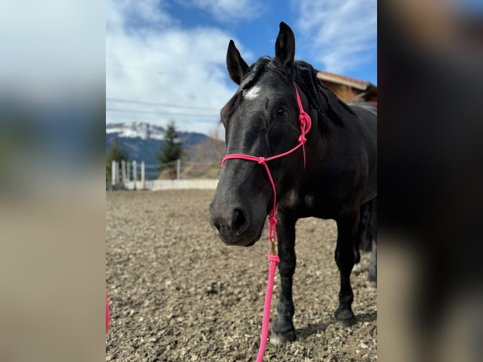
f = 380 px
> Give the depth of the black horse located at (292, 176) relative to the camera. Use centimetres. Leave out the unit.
197
